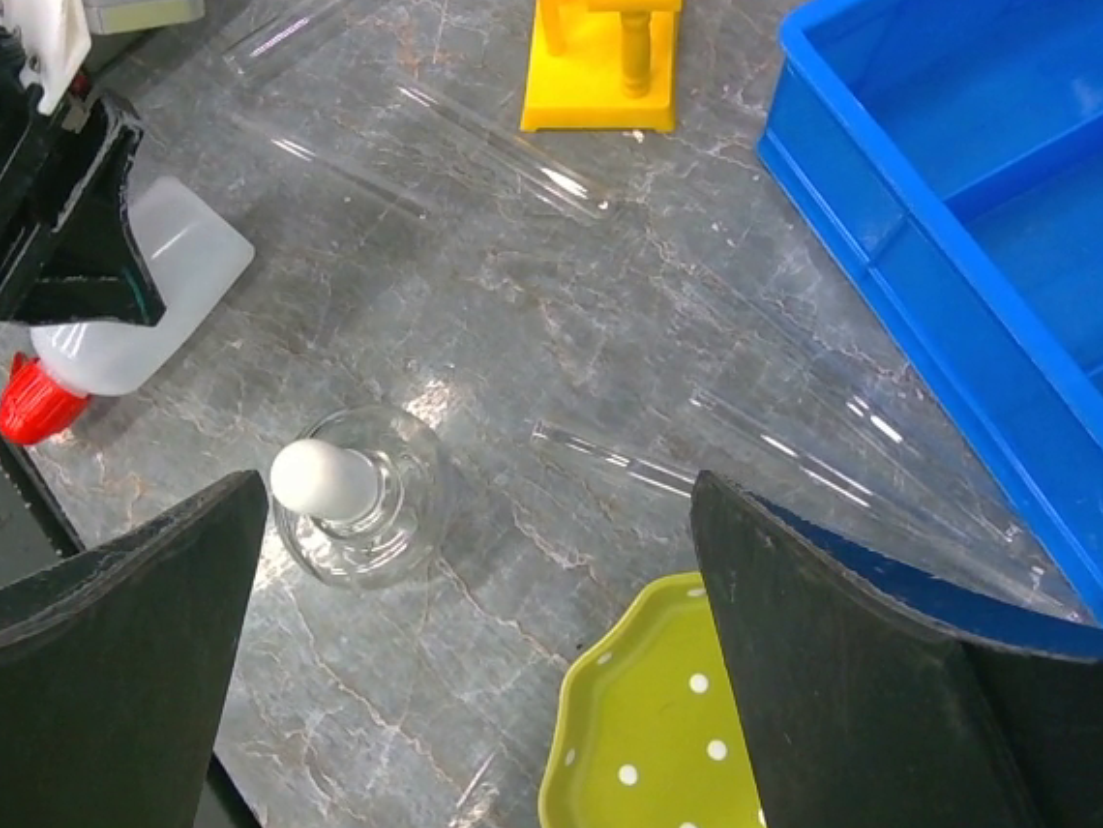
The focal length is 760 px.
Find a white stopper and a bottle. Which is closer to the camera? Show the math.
White stopper: pixel (324, 480), depth ~ 26.0 cm
Bottle: pixel (194, 252), depth ~ 38.7 cm
Compare the depths: 26.0 < 38.7
Closer: white stopper
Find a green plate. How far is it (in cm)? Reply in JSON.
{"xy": [651, 770], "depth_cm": 30.6}
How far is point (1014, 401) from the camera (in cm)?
27.4
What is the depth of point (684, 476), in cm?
34.2
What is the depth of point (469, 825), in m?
0.32
